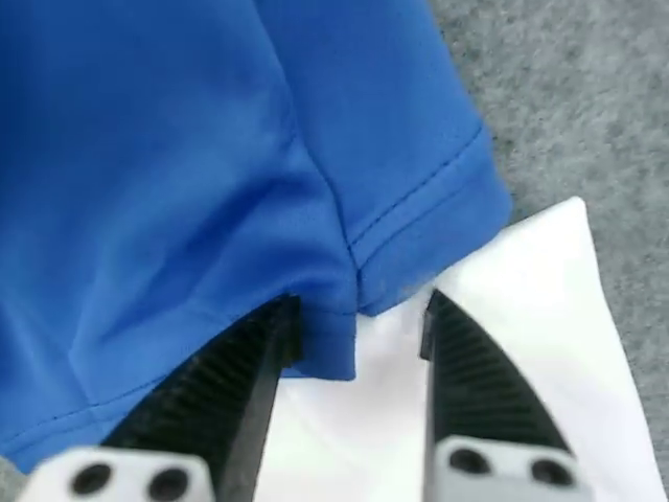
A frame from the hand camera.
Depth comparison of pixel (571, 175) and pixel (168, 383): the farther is pixel (571, 175).
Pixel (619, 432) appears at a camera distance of 15 centimeters.
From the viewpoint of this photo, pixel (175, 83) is 11 centimeters away.
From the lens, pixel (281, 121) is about 11 centimeters away.
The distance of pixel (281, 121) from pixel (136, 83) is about 3 centimeters.
